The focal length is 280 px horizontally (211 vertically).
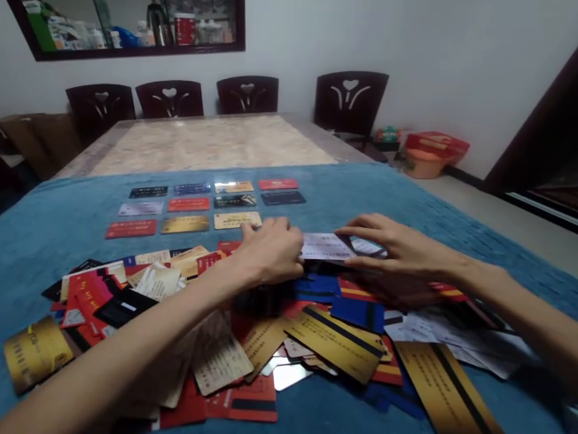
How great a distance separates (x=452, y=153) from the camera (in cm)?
230.6

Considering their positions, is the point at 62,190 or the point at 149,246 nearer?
the point at 149,246

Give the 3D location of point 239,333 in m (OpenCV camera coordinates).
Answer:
(-0.057, 0.166, 0.322)

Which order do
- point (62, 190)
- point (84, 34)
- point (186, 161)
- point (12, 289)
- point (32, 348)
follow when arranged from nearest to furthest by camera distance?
point (32, 348)
point (12, 289)
point (62, 190)
point (186, 161)
point (84, 34)

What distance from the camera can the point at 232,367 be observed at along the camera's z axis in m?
0.29

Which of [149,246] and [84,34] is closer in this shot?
[149,246]

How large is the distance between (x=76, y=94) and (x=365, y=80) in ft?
6.12

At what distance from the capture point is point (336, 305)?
0.37 metres

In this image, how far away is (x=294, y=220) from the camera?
1.775ft

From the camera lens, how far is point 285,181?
680mm

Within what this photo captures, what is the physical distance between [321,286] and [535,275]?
0.31 m

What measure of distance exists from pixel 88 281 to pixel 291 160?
646mm

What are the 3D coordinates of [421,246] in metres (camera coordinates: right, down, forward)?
(0.140, 0.041, 0.362)

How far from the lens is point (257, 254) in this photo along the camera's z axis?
0.30 meters

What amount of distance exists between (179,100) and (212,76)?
0.29 m

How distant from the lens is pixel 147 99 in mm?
1541

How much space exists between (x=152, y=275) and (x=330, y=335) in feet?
0.78

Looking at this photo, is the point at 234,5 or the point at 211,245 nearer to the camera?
the point at 211,245

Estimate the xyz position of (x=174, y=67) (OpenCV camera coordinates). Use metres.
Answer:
(-0.703, -1.259, 1.522)

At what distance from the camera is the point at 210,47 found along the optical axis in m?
1.56

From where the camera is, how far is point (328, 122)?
1.91 m

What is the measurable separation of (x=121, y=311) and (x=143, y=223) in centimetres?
22.1

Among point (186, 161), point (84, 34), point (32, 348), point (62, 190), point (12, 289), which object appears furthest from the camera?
point (84, 34)
